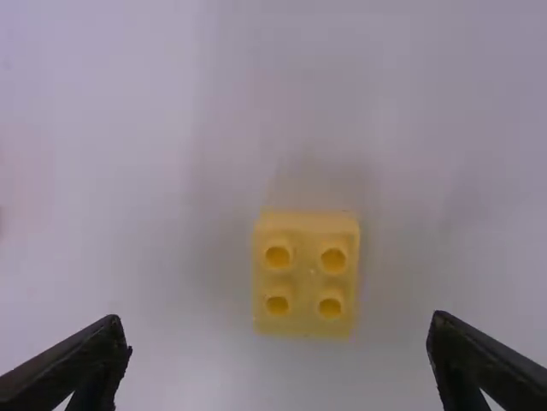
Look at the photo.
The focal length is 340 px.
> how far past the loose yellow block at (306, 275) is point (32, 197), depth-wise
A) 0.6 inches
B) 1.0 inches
B
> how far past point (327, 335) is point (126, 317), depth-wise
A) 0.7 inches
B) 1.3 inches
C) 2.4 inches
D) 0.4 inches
B
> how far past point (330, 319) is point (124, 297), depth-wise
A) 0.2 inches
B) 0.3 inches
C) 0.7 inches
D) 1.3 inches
D
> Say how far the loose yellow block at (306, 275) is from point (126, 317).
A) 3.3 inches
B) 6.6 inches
A
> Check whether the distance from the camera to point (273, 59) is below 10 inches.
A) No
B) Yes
B
